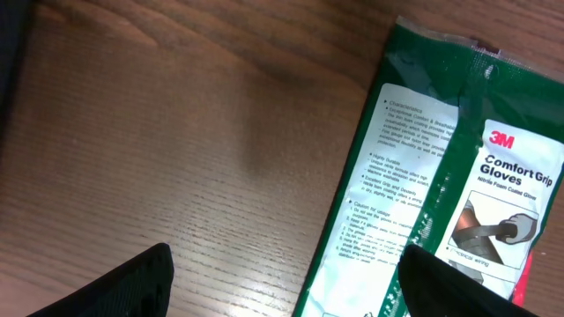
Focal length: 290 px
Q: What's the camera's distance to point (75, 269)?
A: around 19.7 cm
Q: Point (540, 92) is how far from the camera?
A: around 18.0 cm
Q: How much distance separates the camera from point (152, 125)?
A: around 19.1 cm
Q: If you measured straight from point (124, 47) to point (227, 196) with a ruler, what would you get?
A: around 12.0 cm
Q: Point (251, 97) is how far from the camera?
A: around 19.1 cm
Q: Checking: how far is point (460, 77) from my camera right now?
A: around 17.8 cm
